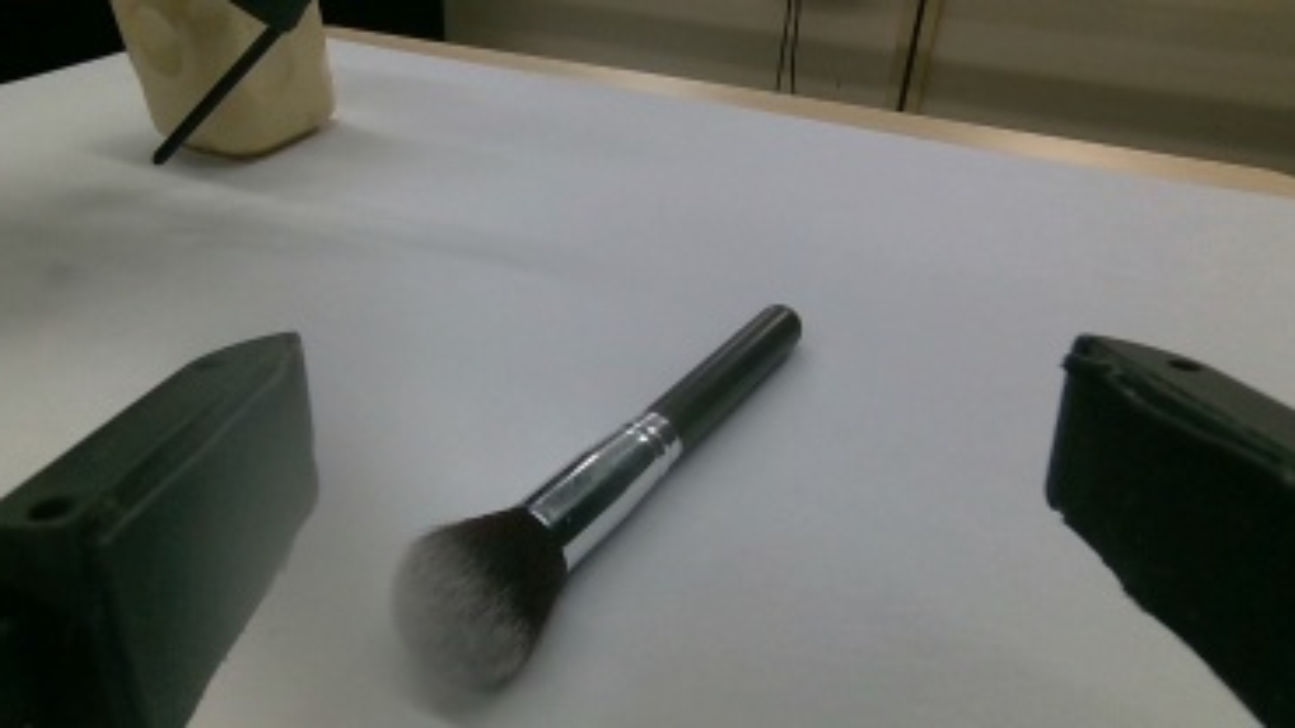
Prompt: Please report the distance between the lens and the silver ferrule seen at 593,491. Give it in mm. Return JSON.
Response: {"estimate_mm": 196}

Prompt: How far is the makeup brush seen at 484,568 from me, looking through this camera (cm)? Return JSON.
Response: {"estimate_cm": 16.6}

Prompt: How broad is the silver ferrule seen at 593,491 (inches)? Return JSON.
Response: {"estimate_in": 0.7}

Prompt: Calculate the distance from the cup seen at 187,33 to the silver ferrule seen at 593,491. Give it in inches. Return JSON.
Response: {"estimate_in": 12.8}

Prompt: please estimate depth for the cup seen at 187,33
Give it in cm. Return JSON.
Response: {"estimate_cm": 37.3}

